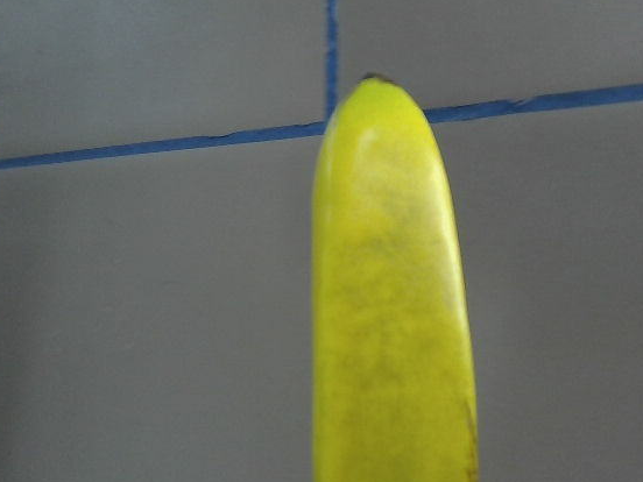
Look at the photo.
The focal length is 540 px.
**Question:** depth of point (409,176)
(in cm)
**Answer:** Relative to the camera, point (409,176) sits at a depth of 12.5 cm.

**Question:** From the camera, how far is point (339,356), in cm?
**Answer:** The distance between the lens and point (339,356) is 11.7 cm.

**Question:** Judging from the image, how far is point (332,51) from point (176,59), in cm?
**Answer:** The actual distance between point (332,51) and point (176,59) is close to 14.9 cm.

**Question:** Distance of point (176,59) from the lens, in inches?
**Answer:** Along the camera's viewing axis, point (176,59) is 18.3 in out.

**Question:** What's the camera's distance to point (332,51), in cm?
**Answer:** In this image, the depth of point (332,51) is roughly 39.6 cm.

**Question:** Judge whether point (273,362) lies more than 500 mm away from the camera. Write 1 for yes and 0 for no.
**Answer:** 0

